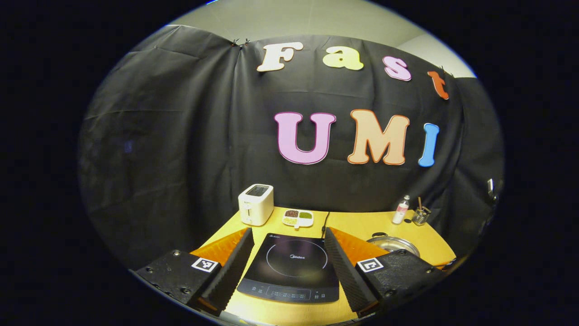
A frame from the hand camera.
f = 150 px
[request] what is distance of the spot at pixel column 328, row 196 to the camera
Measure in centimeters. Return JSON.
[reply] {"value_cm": 73.4}
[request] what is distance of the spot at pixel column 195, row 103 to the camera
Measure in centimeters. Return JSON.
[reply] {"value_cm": 52.0}
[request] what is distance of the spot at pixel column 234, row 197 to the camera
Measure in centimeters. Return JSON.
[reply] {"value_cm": 78.8}
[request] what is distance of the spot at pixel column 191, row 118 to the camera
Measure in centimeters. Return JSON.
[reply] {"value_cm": 52.1}
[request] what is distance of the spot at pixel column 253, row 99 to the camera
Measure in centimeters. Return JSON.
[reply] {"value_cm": 68.9}
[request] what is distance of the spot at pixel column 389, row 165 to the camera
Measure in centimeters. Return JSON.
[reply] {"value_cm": 62.8}
